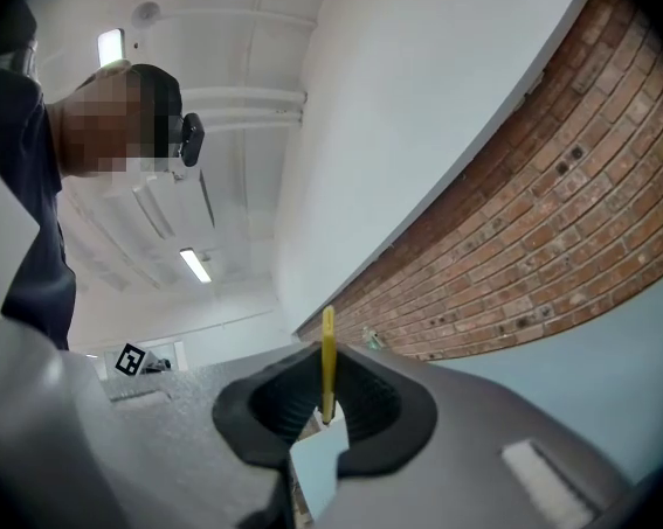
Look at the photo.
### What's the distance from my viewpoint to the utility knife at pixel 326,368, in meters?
0.100 meters

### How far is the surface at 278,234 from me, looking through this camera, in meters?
2.601 meters

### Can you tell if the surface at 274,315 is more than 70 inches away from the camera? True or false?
True

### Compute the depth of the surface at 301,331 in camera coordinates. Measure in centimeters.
318.0 centimeters

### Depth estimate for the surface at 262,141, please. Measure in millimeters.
1550 millimeters

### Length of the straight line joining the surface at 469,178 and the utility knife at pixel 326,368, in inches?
29.6 inches

